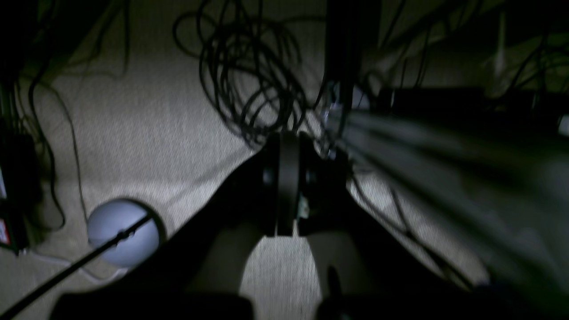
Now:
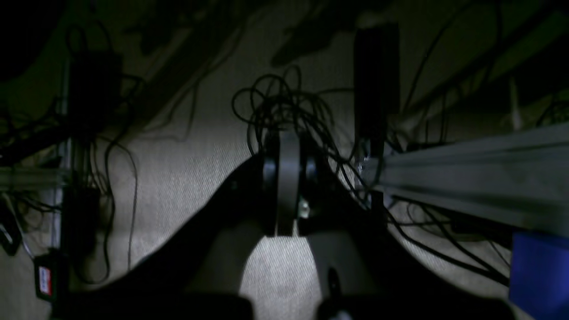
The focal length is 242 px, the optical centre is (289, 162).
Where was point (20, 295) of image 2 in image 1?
out of view
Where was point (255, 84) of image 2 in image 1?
[202, 6]
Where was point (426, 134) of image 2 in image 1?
[403, 76]
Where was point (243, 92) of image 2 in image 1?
[186, 17]
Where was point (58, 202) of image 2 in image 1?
out of view
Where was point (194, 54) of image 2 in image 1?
out of view
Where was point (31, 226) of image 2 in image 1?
out of view
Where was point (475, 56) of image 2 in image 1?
out of view
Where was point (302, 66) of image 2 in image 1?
out of view
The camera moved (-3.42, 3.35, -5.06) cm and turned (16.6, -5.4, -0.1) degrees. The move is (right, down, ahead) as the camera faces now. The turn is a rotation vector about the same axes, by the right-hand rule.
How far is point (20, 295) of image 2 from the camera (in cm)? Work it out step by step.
Match in image 1: out of view, so can't triangulate
Depth: about 63.7 cm
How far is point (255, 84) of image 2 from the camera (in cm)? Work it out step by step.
Match in image 1: (202, 6)
Lens distortion: small
With the camera's turn undone = (202, 6) rotated by (-16.6, 5.4, 0.1) degrees = (236, 94)
Parallax in x = 236 - 255 = -19 px
Pixels from centre = 236 - 289 = -53 px
Depth = (focal length * move right - pixels from centre * move ahead) / parallax = (242 * (-3.42) - (-53) * (-5.06)) / (-19) = (-827.64 - 268.18) / (-19) = -1095.82 / (-19) = 57.7 cm
